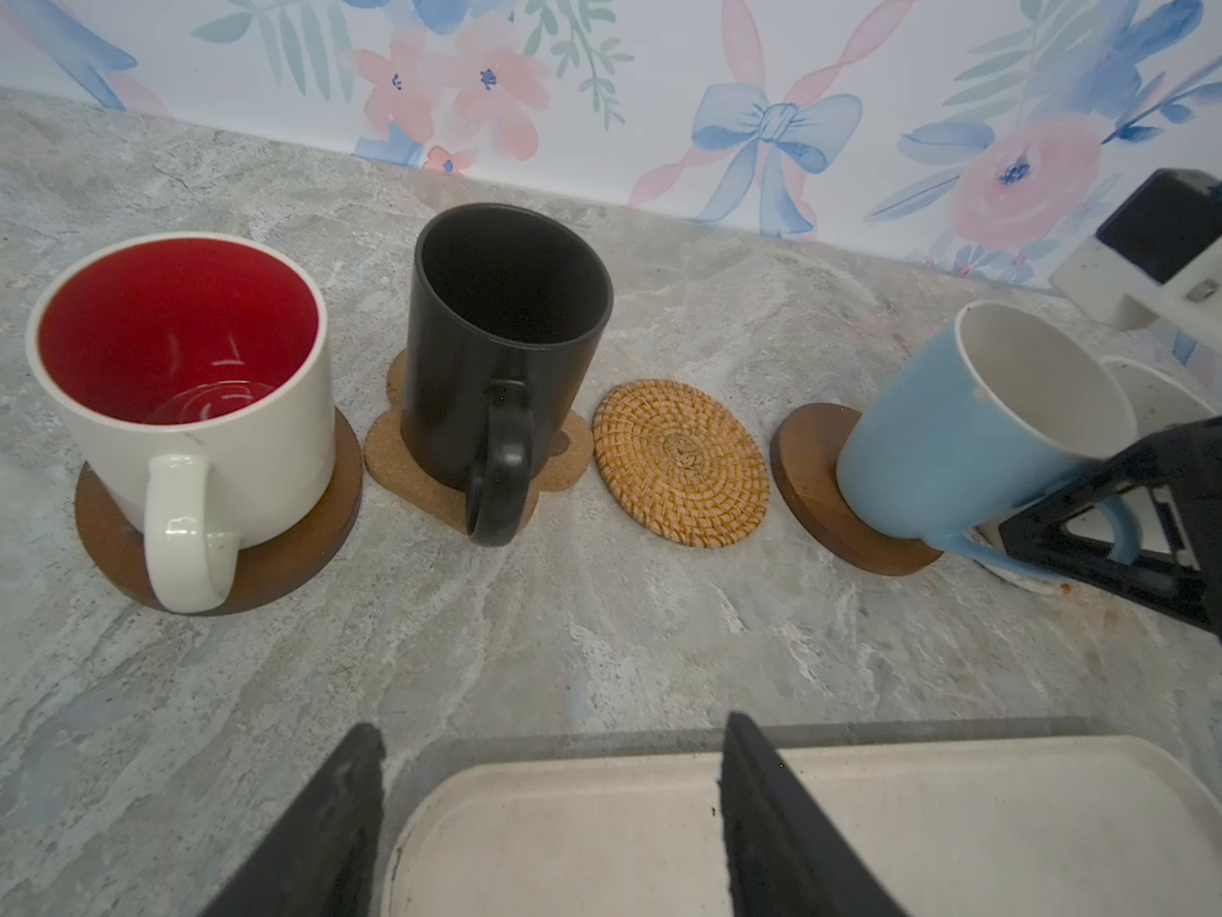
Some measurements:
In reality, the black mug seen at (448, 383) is 71 mm wide.
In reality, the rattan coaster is 107 mm wide.
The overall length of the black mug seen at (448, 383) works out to 123 mm.
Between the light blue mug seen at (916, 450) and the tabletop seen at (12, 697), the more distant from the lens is the light blue mug.
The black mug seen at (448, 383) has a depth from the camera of 221 mm.
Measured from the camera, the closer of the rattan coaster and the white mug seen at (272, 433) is the white mug.
